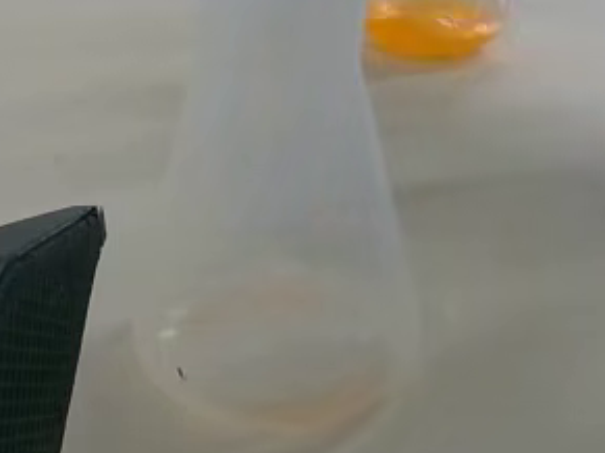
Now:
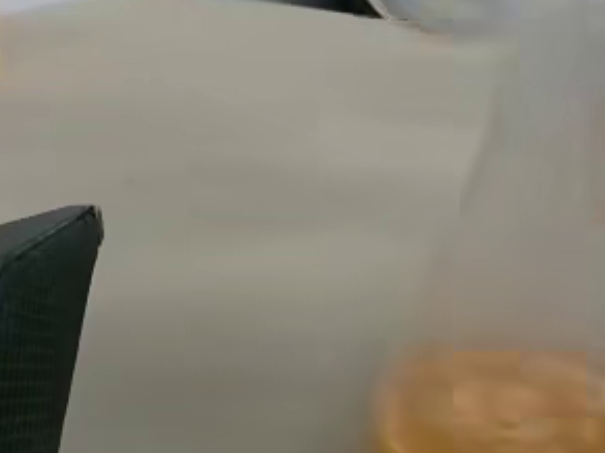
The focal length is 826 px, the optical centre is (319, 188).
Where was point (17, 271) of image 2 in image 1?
on the gripper
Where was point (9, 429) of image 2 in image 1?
on the gripper
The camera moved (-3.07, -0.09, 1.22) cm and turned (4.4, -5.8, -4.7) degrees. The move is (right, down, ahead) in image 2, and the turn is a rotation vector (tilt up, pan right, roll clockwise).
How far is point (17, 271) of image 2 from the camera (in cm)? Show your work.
Match in image 1: it moves with the camera, so can't triangulate
Estimated depth ~ 7.5 cm
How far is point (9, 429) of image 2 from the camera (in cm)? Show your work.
Match in image 1: it moves with the camera, so can't triangulate
Estimated depth ~ 7.1 cm
